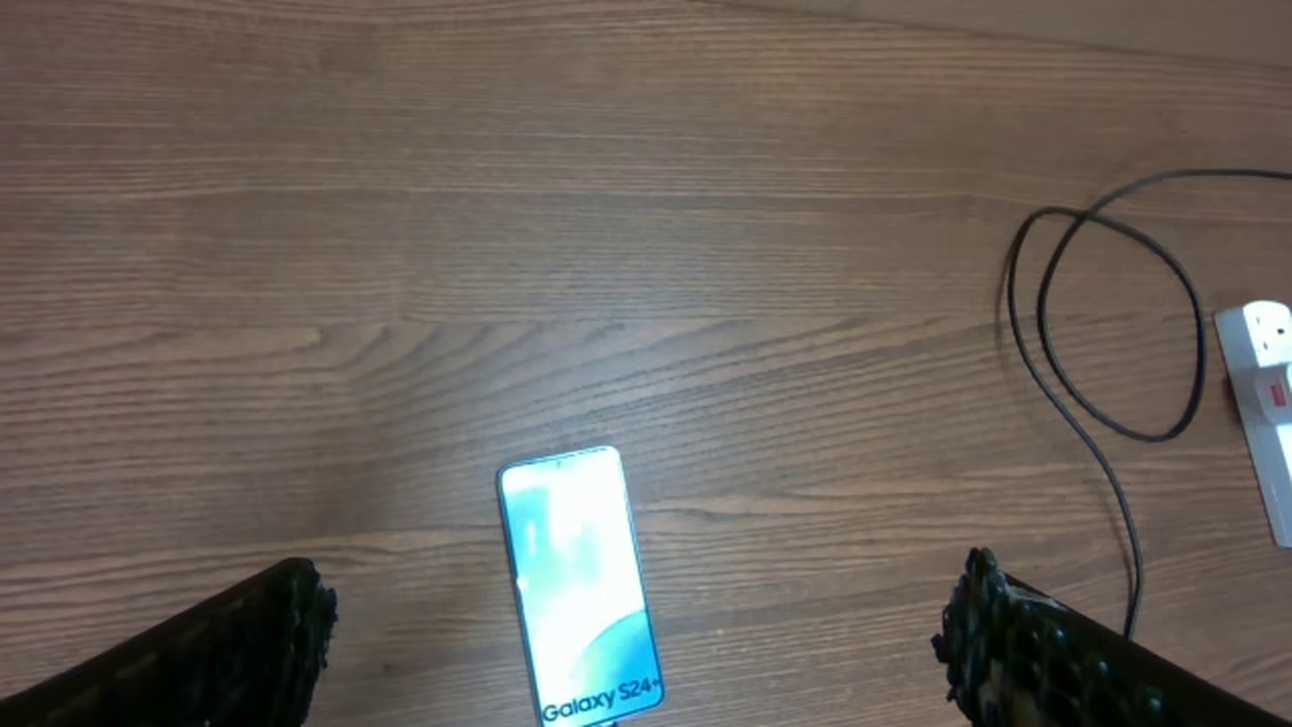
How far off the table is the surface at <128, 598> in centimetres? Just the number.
0.0

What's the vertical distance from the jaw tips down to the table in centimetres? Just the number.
32.0

